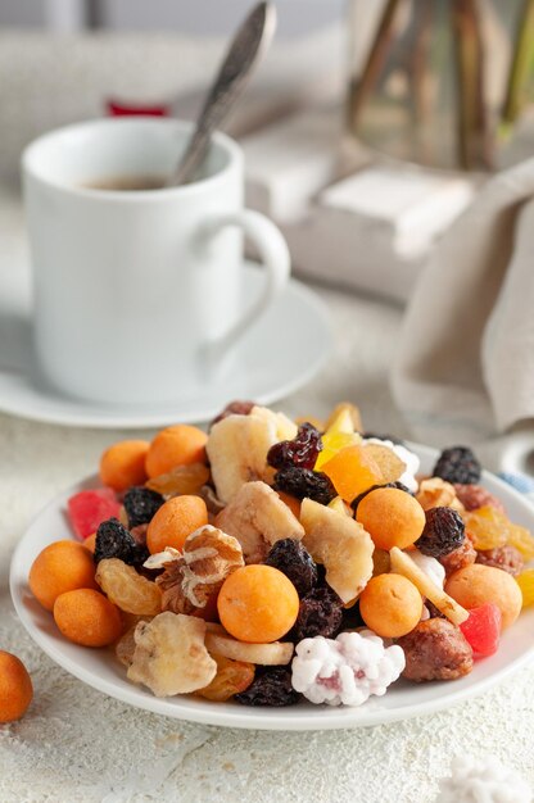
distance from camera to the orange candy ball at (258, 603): 38.7 centimetres
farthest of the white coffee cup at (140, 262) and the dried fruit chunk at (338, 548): the white coffee cup
